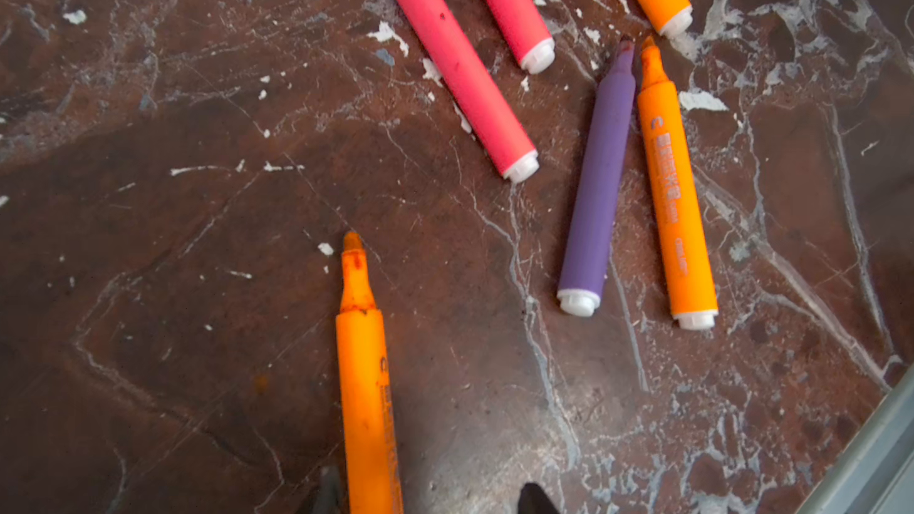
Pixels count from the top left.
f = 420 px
Input: To drag a selection box from the center of the orange pen at (373, 472) to the center of the purple pen at (589, 237) in top-origin pixel coordinates, would the y displacement be positive or negative?
Output: negative
Input: If someone said the purple pen at (589, 237) is to the right of the orange pen at (373, 472) in this photo, would they be wrong?
Output: no
Input: Spin the picture half a turn in its own plane. Which side of the orange pen at (373, 472) is the purple pen at (589, 237) on then, left or right?
Output: left
